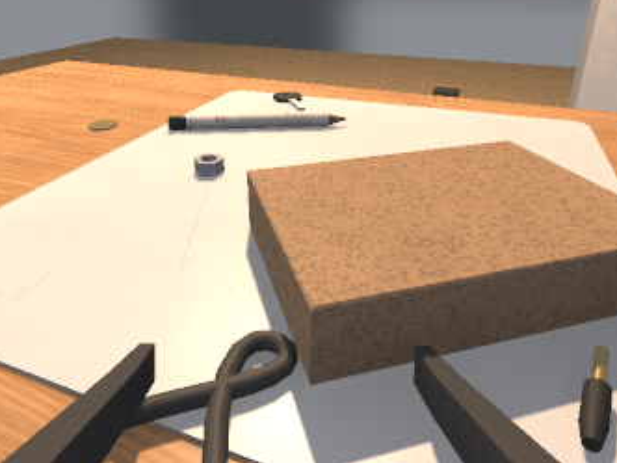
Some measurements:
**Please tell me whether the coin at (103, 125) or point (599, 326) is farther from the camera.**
It would be the coin at (103, 125).

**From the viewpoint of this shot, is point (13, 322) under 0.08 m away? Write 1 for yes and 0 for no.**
0

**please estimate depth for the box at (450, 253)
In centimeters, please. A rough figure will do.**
It's 16 cm away.

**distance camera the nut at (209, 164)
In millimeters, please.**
Roughly 281 mm from the viewpoint.

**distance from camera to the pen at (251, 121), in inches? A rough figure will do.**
Depth: 14 in.

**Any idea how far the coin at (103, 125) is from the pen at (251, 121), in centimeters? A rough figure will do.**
It's about 12 cm.

